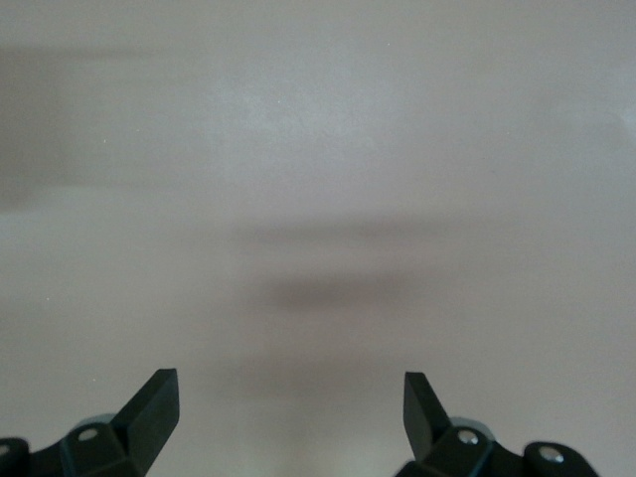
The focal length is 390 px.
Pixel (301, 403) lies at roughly 22.9in from the camera.
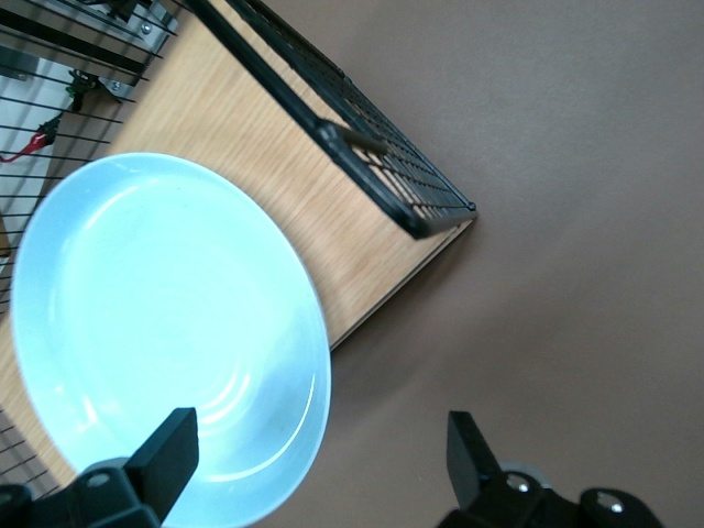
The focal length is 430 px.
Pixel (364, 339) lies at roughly 14.3in from the camera.
